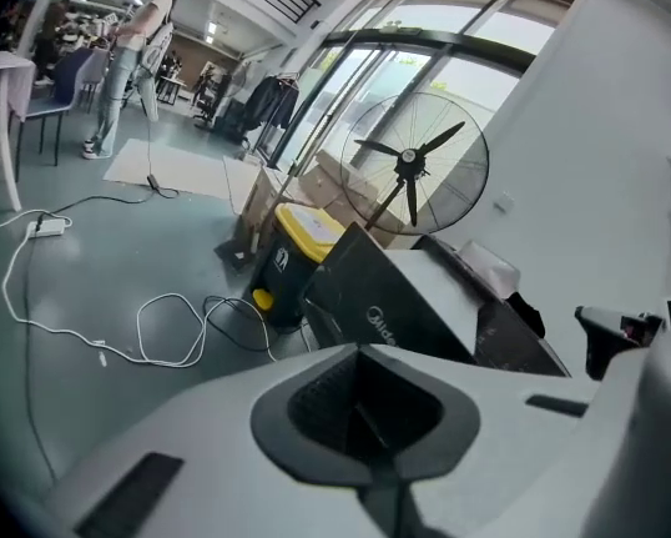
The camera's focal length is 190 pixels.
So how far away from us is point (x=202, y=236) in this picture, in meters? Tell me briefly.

Measured from the camera, point (x=202, y=236) is 1.126 m away.

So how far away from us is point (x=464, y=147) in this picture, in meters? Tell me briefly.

Measured from the camera, point (x=464, y=147) is 0.754 m away.

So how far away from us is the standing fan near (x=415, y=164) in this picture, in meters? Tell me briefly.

Measured from the camera, the standing fan near (x=415, y=164) is 0.795 m away.

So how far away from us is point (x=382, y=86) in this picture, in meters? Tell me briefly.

Measured from the camera, point (x=382, y=86) is 1.551 m away.

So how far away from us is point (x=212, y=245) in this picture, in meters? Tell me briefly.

Measured from the camera, point (x=212, y=245) is 1.128 m away.

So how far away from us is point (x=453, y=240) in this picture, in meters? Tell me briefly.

Measured from the camera, point (x=453, y=240) is 0.987 m away.

